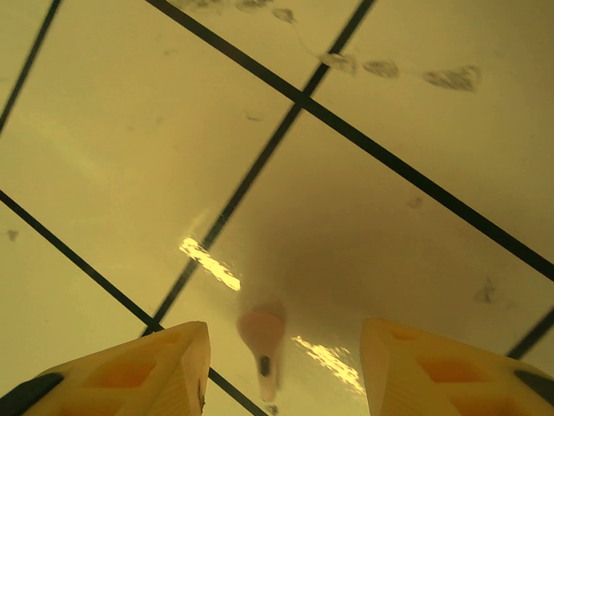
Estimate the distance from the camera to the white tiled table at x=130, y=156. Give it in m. 0.127 meters.
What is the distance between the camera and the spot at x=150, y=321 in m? 0.132 meters.
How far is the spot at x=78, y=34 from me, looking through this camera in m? 0.127 meters.
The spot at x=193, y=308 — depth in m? 0.127 meters.
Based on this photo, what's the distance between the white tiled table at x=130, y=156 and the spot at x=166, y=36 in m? 0.044 meters.
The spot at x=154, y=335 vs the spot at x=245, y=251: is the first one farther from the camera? No.
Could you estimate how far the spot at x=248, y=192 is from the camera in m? 0.118 meters.
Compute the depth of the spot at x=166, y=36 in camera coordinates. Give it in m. 0.119 meters.
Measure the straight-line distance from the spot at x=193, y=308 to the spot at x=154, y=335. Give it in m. 0.046 meters.
